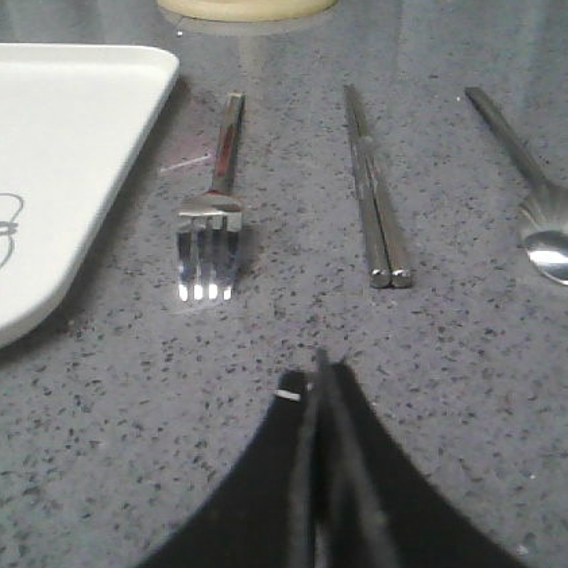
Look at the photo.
Q1. Is the silver fork at 215,207 beyond where the jaws end up after a 30 cm advance along their pointing direction? Reply YES or NO.
A1. NO

Q2. Along the approach direction, how far must the gripper still advance to reach the spoon at 553,204?
A2. The spoon at 553,204: 15.8 cm.

Q3. aim check on the spoon at 553,204, tolerance 5 cm
Reply YES or NO.
A3. NO

